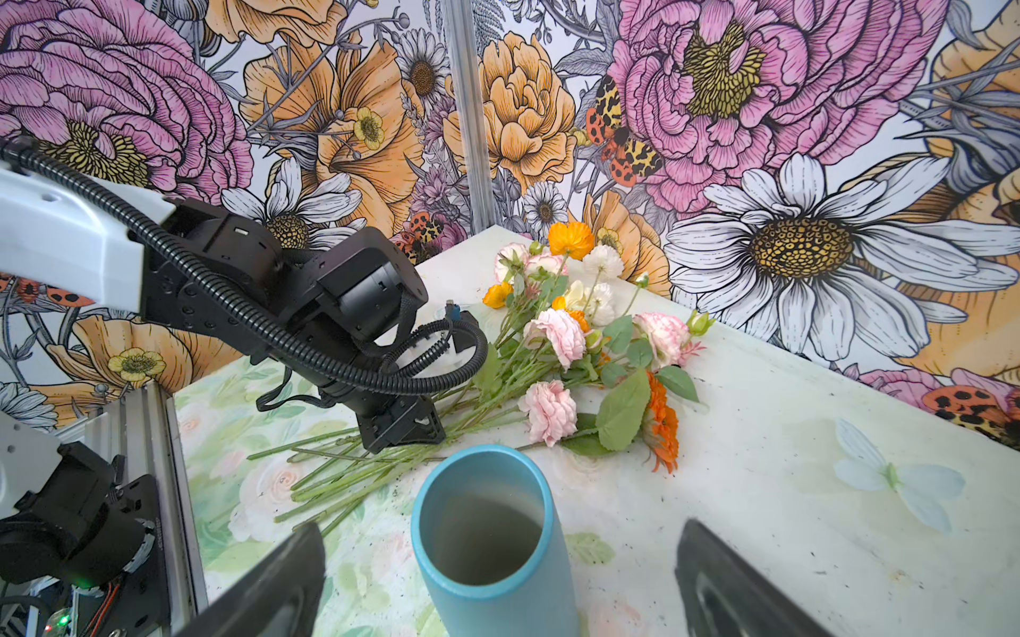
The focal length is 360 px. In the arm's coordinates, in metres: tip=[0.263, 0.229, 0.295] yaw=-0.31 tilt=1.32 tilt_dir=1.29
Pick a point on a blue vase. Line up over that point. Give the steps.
Blue vase: pixel (483, 496)
Going straight down, the gripper lands: below the picture
Gap right in the picture ≈ -0.020 m
Gap up in the picture ≈ 0.068 m
Picture right, in the arm's axes = (cos(yaw), sin(yaw)) = (cos(-0.31), sin(-0.31)) = (0.952, -0.305)
Picture up, in the arm's axes = (-sin(yaw), cos(yaw)) = (0.305, 0.952)
Move = gap right × picture right + gap up × picture up = -0.020 × (0.952, -0.305) + 0.068 × (0.305, 0.952) = (0.002, 0.071) m
Target = tip + move = (0.263, 0.229) + (0.002, 0.071) = (0.265, 0.300) m
Length of the move = √(0.002² + 0.071²) = 0.071 m
Lined up before the move (within 0.02 m)? 0.071 ≥ 0.02, so no
